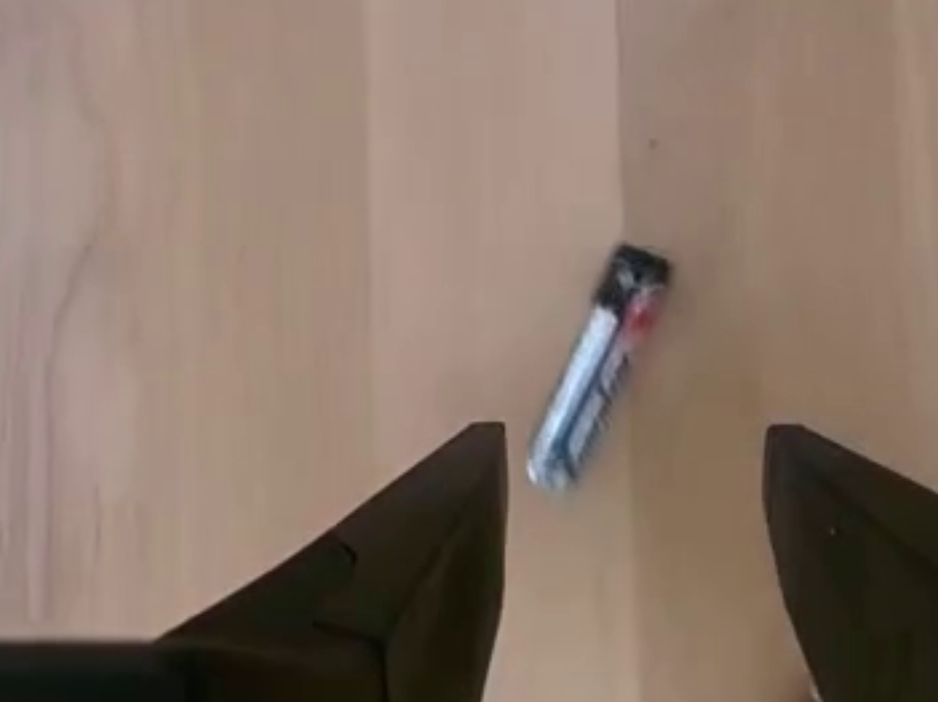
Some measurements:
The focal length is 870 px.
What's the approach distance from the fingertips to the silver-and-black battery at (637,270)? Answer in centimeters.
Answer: 4.8 centimetres
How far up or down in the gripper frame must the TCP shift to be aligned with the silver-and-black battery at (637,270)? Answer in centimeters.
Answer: up: 1.0 centimetres
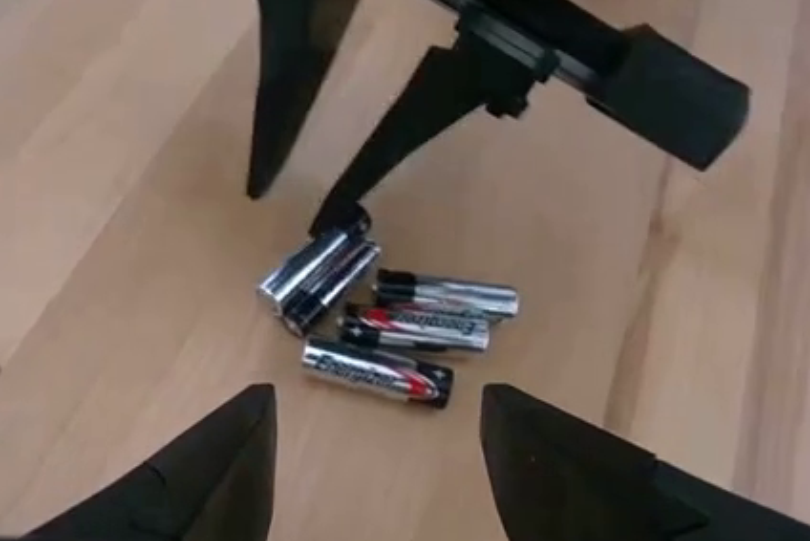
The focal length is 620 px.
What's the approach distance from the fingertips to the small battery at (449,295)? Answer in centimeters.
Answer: 10.9 centimetres
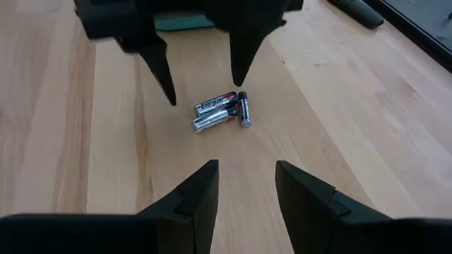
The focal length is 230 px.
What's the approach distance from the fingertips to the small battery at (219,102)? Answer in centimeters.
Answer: 13.6 centimetres
